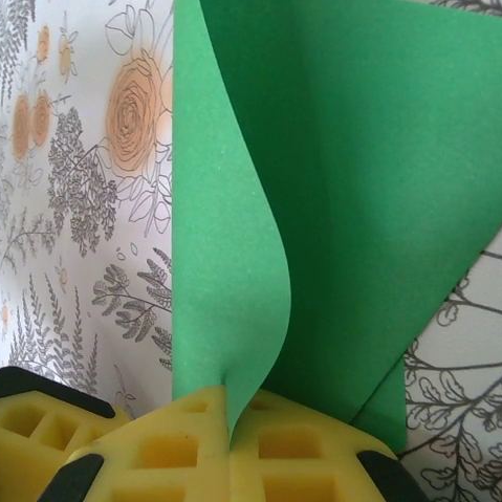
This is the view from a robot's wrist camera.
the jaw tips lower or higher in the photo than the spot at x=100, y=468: higher
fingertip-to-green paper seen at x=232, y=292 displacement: 0.0 cm to the right, then 2.8 cm up, then 0.3 cm forward
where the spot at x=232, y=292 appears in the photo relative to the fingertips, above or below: above
